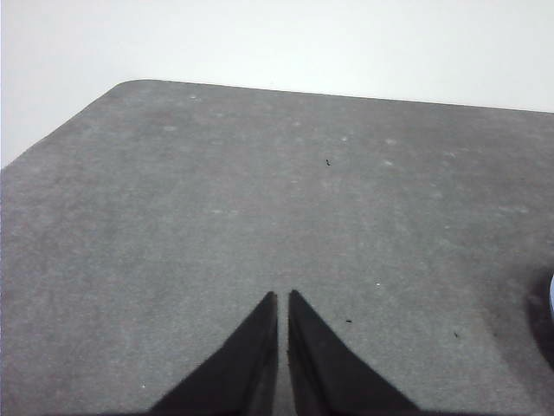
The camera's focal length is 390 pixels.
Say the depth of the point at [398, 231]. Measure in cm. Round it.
about 37 cm

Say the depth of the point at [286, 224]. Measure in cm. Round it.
about 36 cm

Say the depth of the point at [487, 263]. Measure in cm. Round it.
about 34 cm

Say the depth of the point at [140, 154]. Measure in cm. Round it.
about 46 cm

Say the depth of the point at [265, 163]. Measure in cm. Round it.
about 46 cm

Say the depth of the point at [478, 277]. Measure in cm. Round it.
about 32 cm

